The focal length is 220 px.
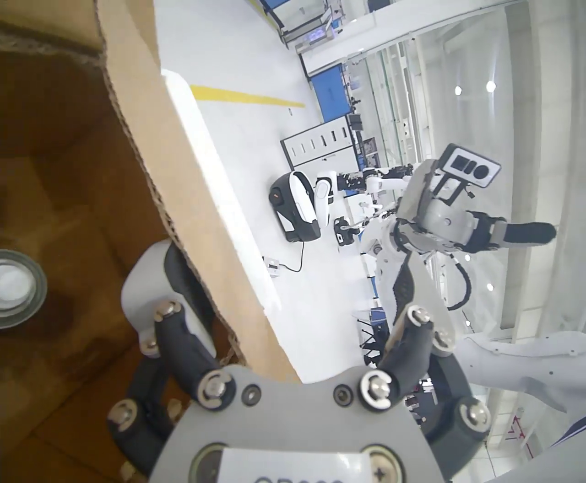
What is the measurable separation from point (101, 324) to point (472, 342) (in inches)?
24.50

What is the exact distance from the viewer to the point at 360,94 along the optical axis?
5.571m

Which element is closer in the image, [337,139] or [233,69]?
[233,69]

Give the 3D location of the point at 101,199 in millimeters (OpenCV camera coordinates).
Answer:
(-204, -44, 218)

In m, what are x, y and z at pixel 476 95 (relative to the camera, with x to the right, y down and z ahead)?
(4.100, -3.347, 4.645)

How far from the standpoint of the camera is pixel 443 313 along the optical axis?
0.276 feet

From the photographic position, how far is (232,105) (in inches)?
72.75

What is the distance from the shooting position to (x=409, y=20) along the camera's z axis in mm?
3586

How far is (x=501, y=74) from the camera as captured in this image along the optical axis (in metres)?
3.982

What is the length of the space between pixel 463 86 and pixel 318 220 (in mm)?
5528

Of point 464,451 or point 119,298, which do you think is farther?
point 119,298

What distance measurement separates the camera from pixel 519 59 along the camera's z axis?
354.3 cm

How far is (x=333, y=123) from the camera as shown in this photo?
97.56 inches

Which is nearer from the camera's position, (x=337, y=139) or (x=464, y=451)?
(x=464, y=451)

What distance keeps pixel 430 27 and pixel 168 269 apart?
579.7 centimetres

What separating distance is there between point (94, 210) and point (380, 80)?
686.0 centimetres

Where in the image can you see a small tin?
(13, 289)

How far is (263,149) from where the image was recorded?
2222 millimetres
